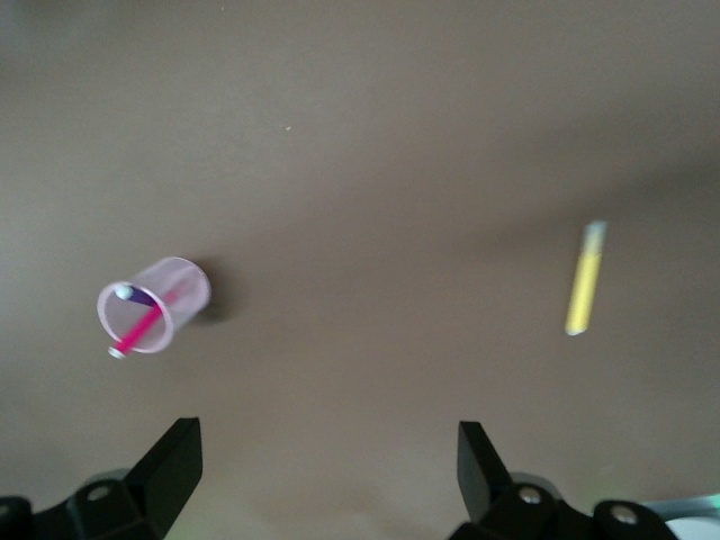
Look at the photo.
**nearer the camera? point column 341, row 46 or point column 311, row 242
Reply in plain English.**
Going with point column 341, row 46.

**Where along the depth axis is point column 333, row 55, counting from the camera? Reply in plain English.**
Roughly 0.453 meters from the viewpoint.

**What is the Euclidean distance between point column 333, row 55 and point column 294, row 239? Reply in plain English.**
Just about 0.210 meters.

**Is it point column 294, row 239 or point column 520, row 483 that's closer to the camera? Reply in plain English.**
That would be point column 520, row 483.

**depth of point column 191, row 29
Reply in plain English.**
Approximately 0.468 meters.

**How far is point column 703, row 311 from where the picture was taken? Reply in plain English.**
Approximately 0.481 meters.

